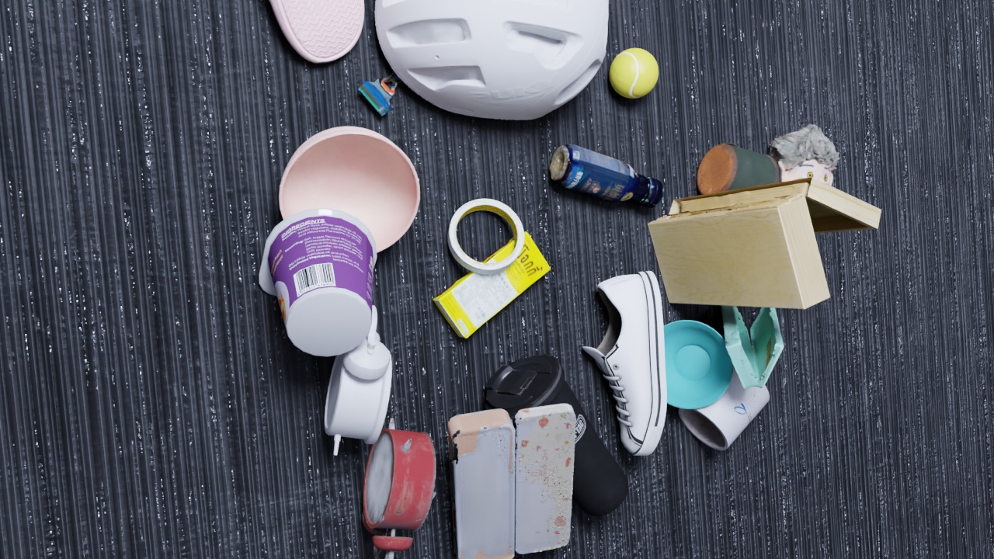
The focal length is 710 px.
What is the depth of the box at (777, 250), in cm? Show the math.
Edges: (654, 252), (880, 217)
Actual size ≈ 29.7 cm
Size in pixels = √((880 - 654)² + (252 - 217)²) = 229 px
Depth = focal length · actual size / size in pixels = 710 · 29.7 / 229 = 92.1 cm
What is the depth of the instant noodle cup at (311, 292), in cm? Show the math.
Edges: (321, 209), (322, 357)
Actual size ≈ 15.4 cm
Size in pixels = √((322 - 321)² + (357 - 209)²) = 148 px
Depth = focal length · actual size / size in pixels = 710 · 15.4 / 148 = 73.9 cm
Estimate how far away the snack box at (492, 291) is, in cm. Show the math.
Edges: (447, 321), (540, 250)
Actual size ≈ 14.8 cm
Size in pixels = √((540 - 447)² + (321 - 250)²) = 117 px
Depth = focal length · actual size / size in pixels = 710 · 14.8 / 117 = 89.8 cm
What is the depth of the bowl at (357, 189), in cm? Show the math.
Edges: (287, 162), (418, 209)
Actual size ≈ 15.3 cm
Size in pixels = √((418 - 287)² + (209 - 162)²) = 139 px
Depth = focal length · actual size / size in pixels = 710 · 15.3 / 139 = 78.2 cm
